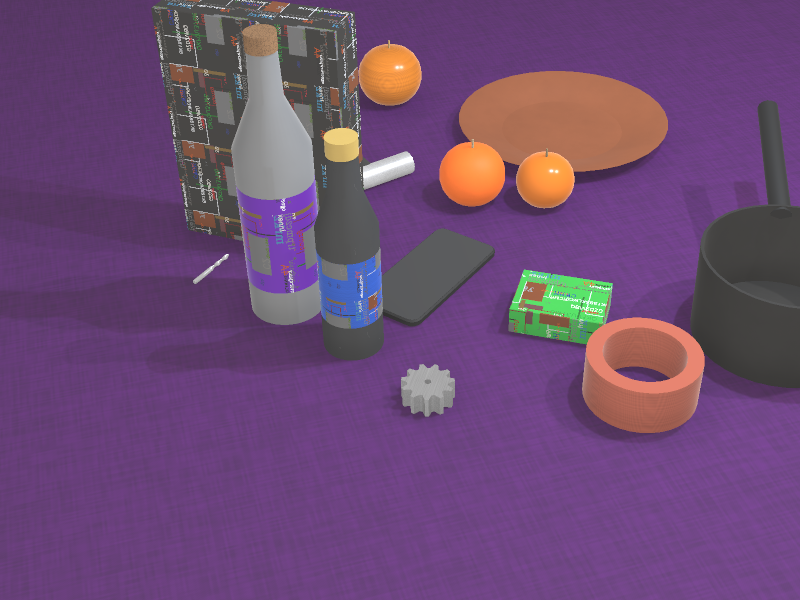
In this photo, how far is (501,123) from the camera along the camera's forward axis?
1459 millimetres

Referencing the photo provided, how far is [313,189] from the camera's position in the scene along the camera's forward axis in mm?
1084

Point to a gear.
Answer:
(427, 390)

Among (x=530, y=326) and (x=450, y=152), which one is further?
(x=450, y=152)

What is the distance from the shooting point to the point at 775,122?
1214 mm

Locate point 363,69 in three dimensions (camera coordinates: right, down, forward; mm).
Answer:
(-48, -301, 1478)

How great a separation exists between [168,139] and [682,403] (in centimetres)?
77.1

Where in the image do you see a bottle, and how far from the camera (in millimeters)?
(275, 191), 1052 millimeters

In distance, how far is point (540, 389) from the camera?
1.063m

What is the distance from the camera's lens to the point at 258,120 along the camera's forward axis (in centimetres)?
102.6

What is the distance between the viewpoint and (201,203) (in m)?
1.257

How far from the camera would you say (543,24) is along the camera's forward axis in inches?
67.16

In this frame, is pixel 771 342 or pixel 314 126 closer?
pixel 771 342

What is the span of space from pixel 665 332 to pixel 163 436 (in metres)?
0.470

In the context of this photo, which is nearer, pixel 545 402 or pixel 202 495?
pixel 202 495

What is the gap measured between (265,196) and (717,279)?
0.424 meters

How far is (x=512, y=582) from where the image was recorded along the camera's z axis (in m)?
0.887

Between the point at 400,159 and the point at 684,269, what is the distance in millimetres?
362

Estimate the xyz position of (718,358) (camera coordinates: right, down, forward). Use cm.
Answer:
(30.4, 5.6, 108.0)
